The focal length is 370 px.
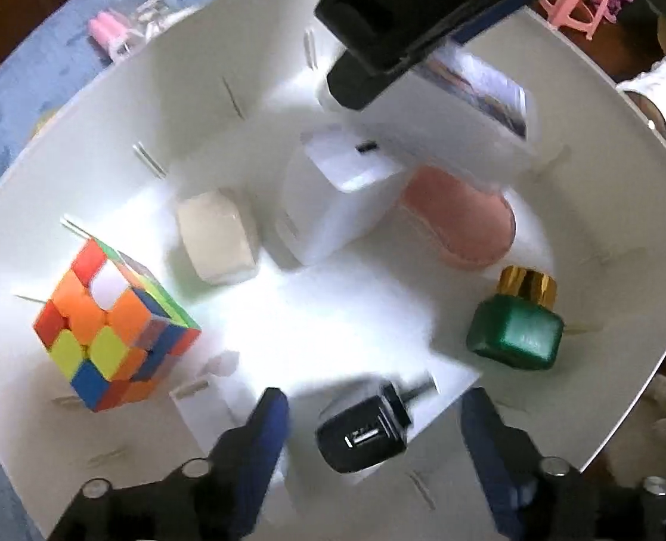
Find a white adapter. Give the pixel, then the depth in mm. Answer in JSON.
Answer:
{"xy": [335, 196], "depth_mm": 125}

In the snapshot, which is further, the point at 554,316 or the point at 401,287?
the point at 401,287

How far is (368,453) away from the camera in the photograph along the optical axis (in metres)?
0.113

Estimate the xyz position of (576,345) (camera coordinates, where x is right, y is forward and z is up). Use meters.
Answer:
(0.119, 0.149, -0.035)

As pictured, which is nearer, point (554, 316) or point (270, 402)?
point (270, 402)

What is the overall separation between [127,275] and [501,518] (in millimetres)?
157

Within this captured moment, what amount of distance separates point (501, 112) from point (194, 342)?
0.576ft

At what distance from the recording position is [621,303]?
140 mm

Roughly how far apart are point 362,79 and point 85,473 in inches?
7.94

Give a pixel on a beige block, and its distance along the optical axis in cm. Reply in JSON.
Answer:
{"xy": [216, 244], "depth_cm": 13.4}

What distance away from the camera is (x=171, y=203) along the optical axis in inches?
7.75

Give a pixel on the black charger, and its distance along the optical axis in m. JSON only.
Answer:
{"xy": [365, 432], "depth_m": 0.114}

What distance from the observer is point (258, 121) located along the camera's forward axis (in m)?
0.207

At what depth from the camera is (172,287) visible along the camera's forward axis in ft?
0.608

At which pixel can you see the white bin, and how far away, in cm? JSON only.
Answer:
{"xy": [639, 154], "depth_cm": 12.2}

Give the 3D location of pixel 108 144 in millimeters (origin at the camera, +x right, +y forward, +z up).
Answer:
(-115, 153, 66)

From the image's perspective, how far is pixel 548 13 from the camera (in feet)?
3.514

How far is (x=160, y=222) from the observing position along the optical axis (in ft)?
0.638

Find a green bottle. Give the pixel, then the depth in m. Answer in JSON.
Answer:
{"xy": [520, 327], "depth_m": 0.136}

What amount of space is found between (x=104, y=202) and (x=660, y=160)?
11.28 inches

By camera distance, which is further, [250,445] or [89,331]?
[89,331]

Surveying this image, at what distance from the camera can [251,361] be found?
0.175 meters
